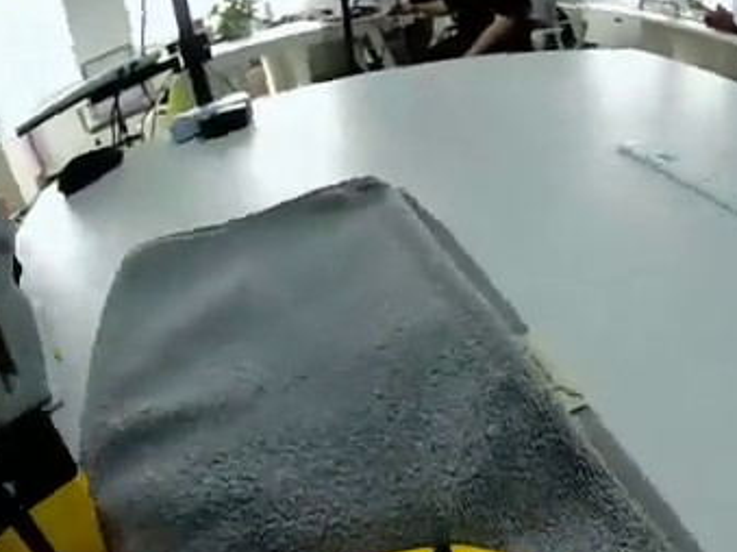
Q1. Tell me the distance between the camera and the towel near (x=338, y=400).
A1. Its depth is about 155 millimeters.

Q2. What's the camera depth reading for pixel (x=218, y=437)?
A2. 148 millimeters or so.

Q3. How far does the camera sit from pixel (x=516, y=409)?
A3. Roughly 143 millimeters from the viewpoint.

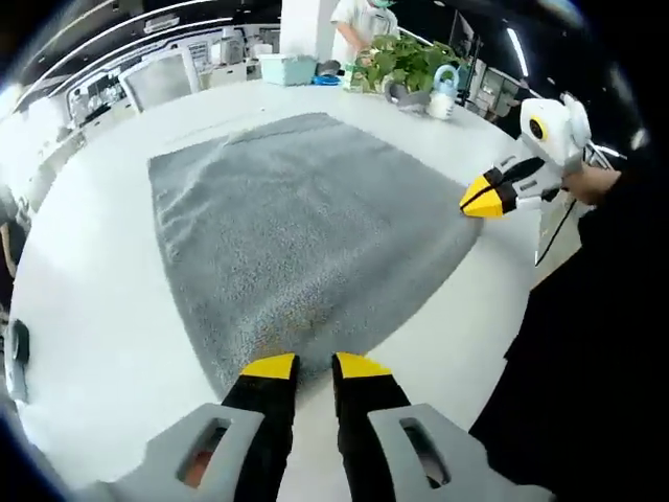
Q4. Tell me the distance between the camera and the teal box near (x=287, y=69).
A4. Its depth is about 584 millimeters.

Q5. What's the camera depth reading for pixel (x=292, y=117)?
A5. 365 millimeters or so.

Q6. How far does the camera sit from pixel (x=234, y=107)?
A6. Roughly 436 millimeters from the viewpoint.

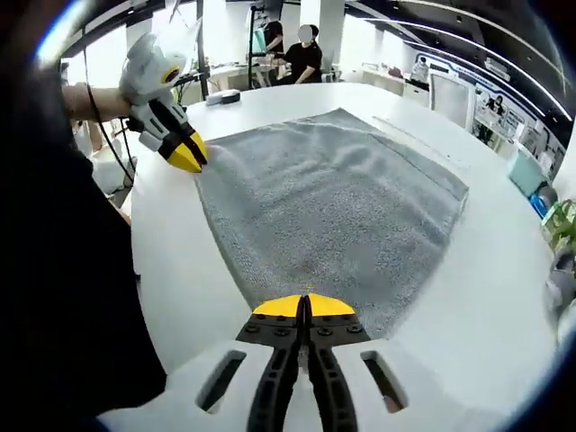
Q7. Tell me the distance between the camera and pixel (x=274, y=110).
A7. Its depth is about 423 millimeters.

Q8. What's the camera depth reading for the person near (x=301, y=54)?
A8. 1623 millimeters or so.

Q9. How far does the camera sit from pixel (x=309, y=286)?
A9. Roughly 143 millimeters from the viewpoint.

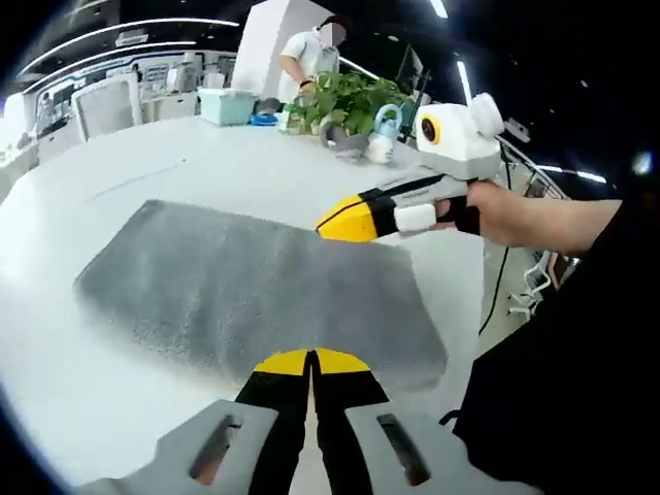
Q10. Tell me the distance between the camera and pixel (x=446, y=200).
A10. Its depth is about 154 millimeters.

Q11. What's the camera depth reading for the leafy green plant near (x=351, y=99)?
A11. 550 millimeters or so.

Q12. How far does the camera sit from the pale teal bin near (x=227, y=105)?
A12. Roughly 581 millimeters from the viewpoint.

